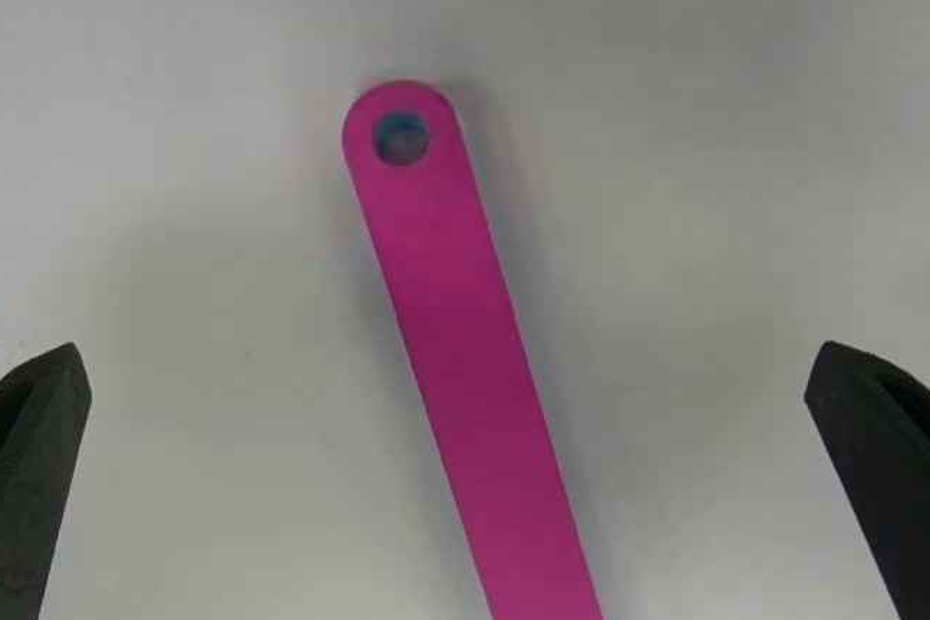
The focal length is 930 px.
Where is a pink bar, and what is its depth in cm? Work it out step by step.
Position in the image: (424, 210)
Opposite edges: (435, 438), (538, 406)
Apparent size = √((538 - 435)² + (438 - 406)²) = 108 px
Real size ≈ 1.9 cm
Distance = focal length × real size / apparent size = 930 × 1.9 / 108 = 16.4 cm
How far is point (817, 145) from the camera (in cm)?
16.7
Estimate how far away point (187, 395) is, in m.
0.176
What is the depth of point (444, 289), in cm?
16.1
